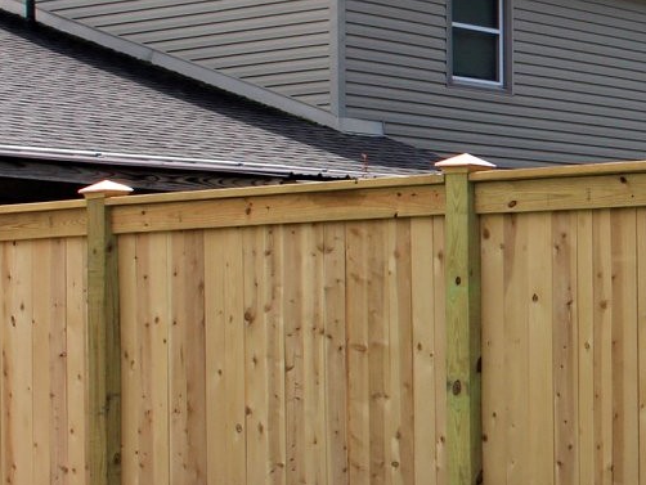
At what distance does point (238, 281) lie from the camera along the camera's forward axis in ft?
26.1

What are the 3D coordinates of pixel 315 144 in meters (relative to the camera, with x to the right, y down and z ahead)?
(-0.06, -0.88, 14.45)

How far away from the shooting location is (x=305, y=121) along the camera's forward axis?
15.7 meters

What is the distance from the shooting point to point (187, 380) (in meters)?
8.14

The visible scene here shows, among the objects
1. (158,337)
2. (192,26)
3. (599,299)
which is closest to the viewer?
(599,299)

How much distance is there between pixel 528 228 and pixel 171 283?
2034 mm

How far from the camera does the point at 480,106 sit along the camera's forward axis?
55.6 feet

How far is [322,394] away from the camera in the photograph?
7.65 meters

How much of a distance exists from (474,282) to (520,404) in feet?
1.91

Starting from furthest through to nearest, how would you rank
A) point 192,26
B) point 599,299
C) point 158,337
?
point 192,26 → point 158,337 → point 599,299

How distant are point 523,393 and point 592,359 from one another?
0.38 m

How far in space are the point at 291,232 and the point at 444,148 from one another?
8.84 metres

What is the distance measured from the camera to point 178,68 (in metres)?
17.0

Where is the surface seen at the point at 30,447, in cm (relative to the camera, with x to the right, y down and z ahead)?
(-159, 111, 874)

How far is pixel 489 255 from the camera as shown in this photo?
7199mm

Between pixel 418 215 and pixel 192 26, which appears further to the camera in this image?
pixel 192 26

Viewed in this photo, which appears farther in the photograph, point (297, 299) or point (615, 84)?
point (615, 84)

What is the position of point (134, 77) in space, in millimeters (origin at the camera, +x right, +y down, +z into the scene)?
(-1844, -1613, 15800)

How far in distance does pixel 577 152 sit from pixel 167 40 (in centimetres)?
473

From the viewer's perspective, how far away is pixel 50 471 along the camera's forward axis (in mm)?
8646

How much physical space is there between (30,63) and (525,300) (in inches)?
351

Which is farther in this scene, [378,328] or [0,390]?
[0,390]

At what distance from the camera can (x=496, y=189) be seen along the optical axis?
282 inches
